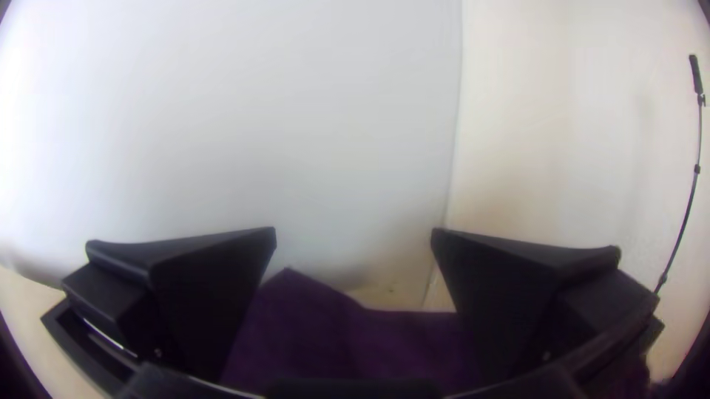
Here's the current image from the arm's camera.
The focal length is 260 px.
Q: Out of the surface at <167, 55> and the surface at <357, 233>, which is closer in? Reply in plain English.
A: I'd say the surface at <167, 55>.
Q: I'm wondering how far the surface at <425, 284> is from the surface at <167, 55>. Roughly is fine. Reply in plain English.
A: About 922 mm, straight-line.
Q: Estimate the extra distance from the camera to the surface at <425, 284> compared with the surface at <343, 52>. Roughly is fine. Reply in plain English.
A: The gap is 302 mm.
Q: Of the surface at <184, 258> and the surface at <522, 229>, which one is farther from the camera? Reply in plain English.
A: The farther one is the surface at <522, 229>.
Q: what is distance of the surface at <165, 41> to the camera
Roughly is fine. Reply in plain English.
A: The depth is 310 mm.
